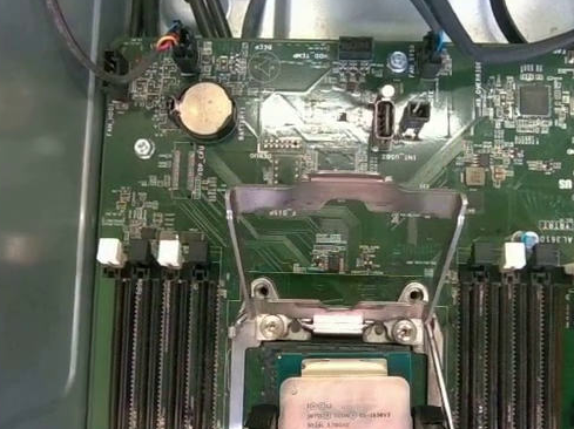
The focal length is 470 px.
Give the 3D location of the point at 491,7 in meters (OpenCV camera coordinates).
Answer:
(0.082, -0.083, 0.185)

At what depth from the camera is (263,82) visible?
181 mm

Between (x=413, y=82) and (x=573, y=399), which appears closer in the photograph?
(x=573, y=399)

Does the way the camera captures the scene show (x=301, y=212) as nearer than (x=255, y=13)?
Yes

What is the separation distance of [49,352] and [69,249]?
3.5 cm

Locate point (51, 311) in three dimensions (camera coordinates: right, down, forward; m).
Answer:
(-0.077, 0.032, 0.154)

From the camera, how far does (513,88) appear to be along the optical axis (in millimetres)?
173

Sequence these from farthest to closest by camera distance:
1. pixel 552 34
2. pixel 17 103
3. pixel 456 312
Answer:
pixel 552 34 > pixel 456 312 > pixel 17 103

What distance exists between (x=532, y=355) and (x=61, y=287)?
0.538ft

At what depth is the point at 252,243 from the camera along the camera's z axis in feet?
0.57

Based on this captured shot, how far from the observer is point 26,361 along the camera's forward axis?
0.464 ft

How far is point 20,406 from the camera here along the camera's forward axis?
138mm

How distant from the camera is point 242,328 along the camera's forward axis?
166 mm

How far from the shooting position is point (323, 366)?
6.05 inches

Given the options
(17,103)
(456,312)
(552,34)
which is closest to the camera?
(17,103)

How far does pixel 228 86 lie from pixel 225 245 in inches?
2.39

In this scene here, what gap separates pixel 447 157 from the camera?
0.17 meters

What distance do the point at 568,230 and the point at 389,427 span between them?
9.7 centimetres

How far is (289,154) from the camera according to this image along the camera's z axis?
6.93 inches

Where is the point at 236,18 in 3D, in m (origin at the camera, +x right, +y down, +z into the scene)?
(-0.021, -0.083, 0.203)

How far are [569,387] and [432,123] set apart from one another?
10.4 cm

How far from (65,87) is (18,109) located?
0.089ft

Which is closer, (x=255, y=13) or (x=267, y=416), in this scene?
(x=267, y=416)
